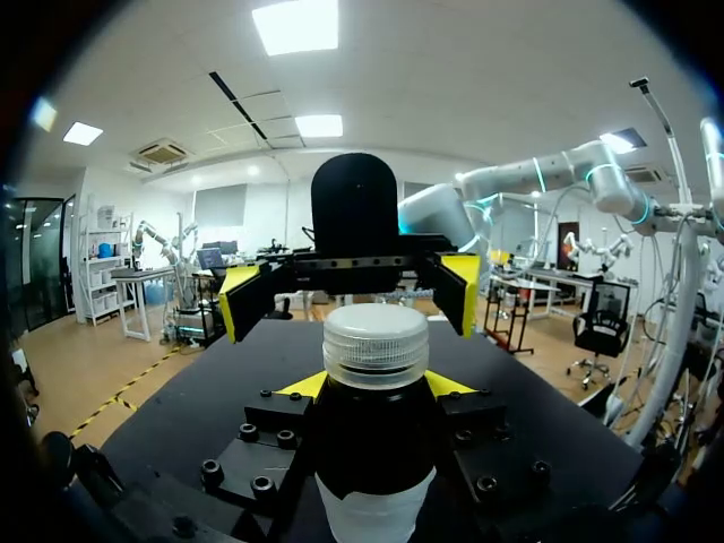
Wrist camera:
Is point 279,238 more in the foreground than point 484,163? Write 1 for yes and 0 for no.
0

Is point 382,143 more in the foreground than point 257,188? Write 1 for yes and 0 for no.
1

Is point 326,112 more in the foreground than point 345,144? Write 1 for yes and 0 for no.
1

How far away from the viewer does point 527,337 sit, in m?
2.73

